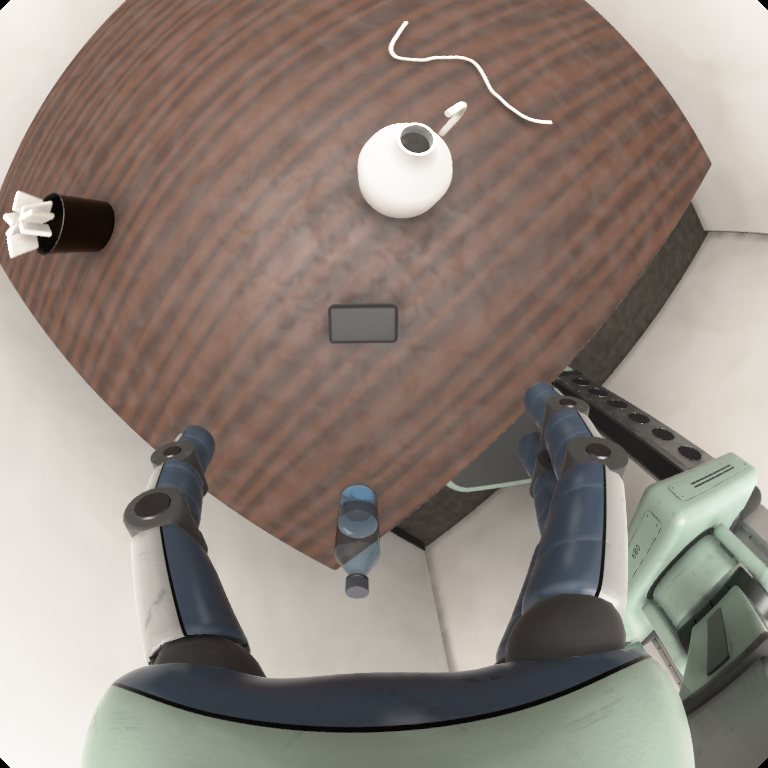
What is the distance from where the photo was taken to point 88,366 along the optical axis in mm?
427

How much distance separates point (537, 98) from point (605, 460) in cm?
57.1

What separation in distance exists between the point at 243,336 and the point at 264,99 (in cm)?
36.5

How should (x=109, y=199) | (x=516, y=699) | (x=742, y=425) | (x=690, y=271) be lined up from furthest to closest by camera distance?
(x=690, y=271), (x=742, y=425), (x=109, y=199), (x=516, y=699)

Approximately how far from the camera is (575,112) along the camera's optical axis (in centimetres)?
33.2

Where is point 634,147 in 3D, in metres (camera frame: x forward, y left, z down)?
(0.346, -0.456, -0.431)

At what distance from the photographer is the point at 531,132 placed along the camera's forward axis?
0.350 meters

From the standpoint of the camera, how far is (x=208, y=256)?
1.287ft

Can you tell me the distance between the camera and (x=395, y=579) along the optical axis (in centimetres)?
116.6

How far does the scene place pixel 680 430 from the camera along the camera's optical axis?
82.5 cm

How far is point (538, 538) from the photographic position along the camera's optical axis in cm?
108.8

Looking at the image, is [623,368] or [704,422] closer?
[704,422]

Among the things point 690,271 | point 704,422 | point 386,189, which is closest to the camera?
point 386,189

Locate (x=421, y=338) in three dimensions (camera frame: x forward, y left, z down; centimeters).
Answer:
(45.1, -5.3, -6.4)

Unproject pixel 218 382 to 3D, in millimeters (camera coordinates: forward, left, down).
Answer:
(455, 256, -2)

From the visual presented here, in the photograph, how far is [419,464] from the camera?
0.521 metres

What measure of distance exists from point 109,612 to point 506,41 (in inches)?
50.46

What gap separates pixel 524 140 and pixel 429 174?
0.239m

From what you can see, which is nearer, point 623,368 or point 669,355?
point 669,355

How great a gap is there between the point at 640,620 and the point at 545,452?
0.600 metres

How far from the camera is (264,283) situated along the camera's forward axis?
41.2 centimetres

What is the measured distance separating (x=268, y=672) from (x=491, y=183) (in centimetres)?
107.3

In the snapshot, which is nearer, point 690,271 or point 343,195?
point 343,195
